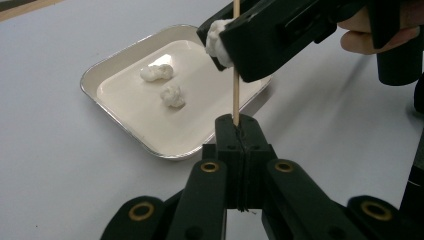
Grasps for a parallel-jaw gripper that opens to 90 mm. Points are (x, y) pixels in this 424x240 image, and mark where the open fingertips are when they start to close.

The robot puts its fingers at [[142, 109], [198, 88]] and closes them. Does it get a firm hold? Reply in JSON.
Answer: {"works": true}

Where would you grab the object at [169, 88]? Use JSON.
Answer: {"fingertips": [[151, 105], [195, 97]]}

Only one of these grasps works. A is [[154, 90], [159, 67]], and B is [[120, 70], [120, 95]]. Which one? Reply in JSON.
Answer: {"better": "A", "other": "misses"}

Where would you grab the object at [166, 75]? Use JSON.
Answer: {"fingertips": [[123, 85], [190, 70]]}

